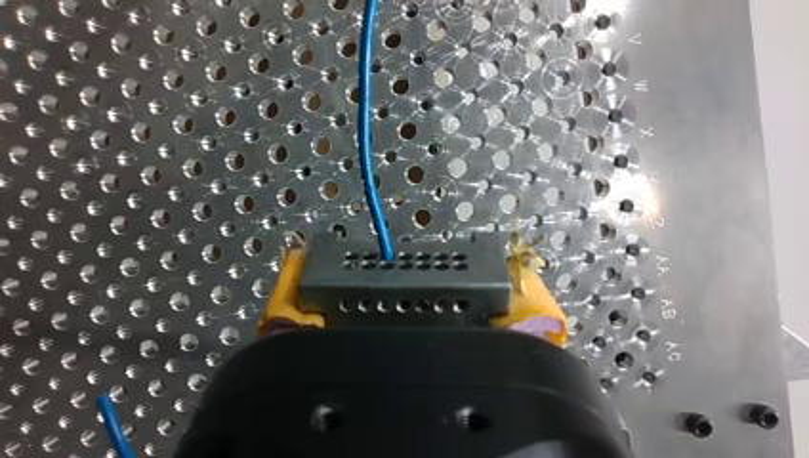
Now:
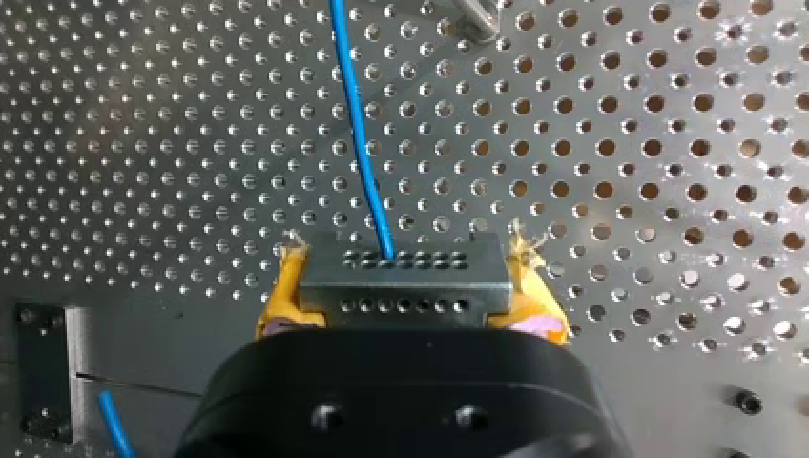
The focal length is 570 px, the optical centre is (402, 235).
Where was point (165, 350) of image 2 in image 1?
out of view
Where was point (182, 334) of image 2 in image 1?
out of view
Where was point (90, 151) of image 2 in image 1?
out of view
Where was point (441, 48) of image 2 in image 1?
out of view
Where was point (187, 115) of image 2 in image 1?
out of view
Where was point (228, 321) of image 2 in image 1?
out of view
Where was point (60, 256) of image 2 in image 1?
out of view
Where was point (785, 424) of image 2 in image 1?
out of view
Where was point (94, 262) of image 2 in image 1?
out of view
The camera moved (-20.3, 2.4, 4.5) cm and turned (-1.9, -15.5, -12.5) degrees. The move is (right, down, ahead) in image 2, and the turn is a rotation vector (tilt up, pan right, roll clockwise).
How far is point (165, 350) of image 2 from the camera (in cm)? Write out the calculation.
Match in image 1: out of view, so can't triangulate
Depth by eye ≈ 37.9 cm
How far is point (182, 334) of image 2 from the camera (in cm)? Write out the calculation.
Match in image 1: out of view, so can't triangulate
Depth by eye ≈ 37.3 cm
